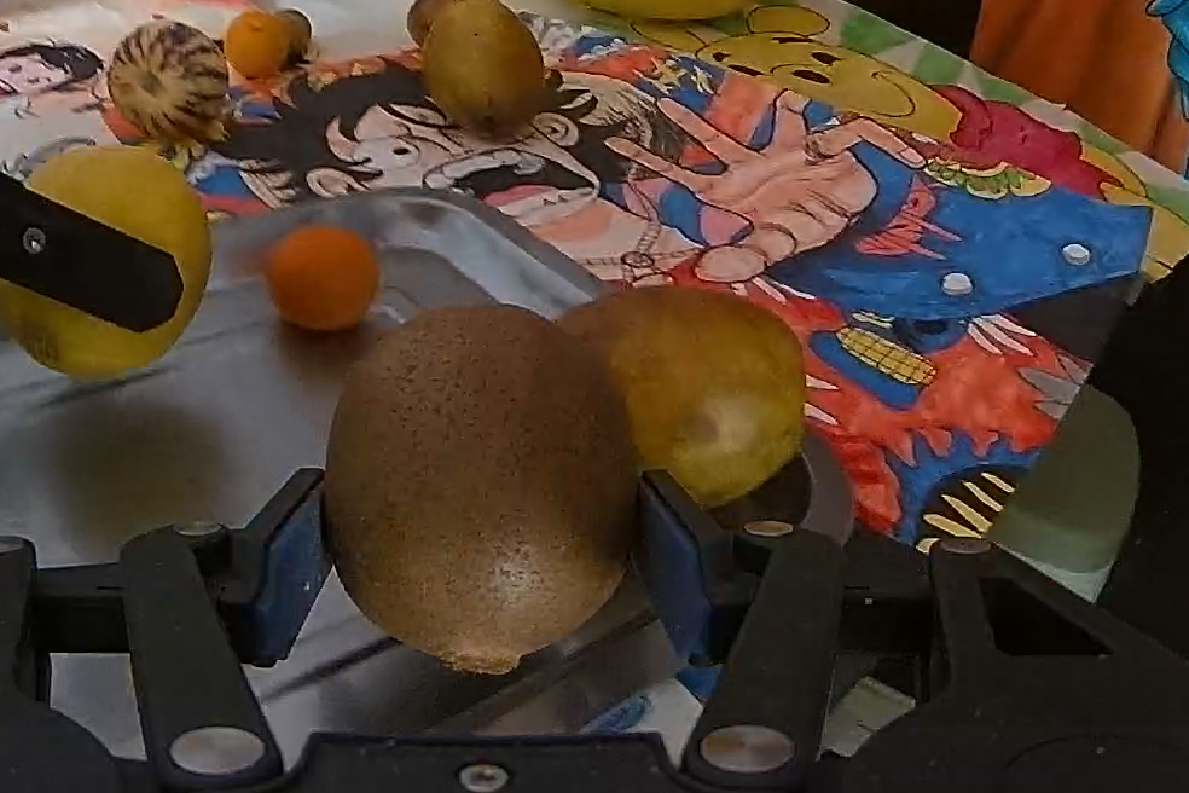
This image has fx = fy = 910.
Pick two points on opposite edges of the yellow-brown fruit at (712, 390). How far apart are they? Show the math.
Physical span ≈ 5.0 cm
Edges: (654, 287), (764, 483)
Span in pixels = √((764 − 654)² + (483 − 287)²) = 225 px
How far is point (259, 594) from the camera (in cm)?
9.2
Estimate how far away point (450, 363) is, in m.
0.124
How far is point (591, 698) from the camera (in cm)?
15.2
